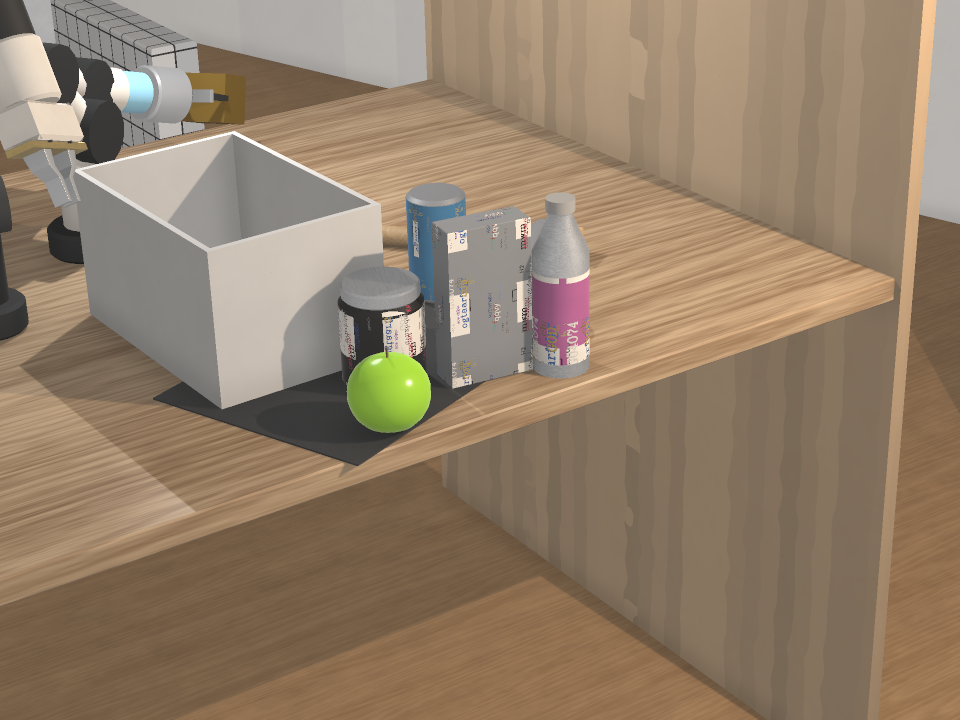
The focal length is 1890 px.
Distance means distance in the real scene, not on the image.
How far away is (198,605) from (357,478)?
1152 millimetres

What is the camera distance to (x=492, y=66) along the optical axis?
2.730 m

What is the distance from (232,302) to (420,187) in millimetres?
331

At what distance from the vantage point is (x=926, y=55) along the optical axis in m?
2.037

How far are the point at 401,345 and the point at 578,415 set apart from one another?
93.2 centimetres

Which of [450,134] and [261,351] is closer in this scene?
[261,351]

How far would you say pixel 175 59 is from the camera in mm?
3429

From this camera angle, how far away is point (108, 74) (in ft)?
7.655

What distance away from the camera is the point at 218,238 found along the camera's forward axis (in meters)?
2.172

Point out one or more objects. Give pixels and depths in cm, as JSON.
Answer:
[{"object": "block", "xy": [218, 108], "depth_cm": 247.1}, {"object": "jar", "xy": [380, 316], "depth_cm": 186.7}]

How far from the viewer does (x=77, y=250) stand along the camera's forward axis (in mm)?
2239

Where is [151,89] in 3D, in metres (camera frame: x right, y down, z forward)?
(-0.416, -0.342, 2.395)

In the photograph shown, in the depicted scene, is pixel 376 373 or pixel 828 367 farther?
pixel 828 367

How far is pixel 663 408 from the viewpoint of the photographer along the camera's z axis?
260.0cm

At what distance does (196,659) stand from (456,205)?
38.99 inches

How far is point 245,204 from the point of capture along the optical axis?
2.158 m

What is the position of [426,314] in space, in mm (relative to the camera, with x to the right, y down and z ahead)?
(-59, -50, 2090)

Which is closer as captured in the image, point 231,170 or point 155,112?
point 231,170
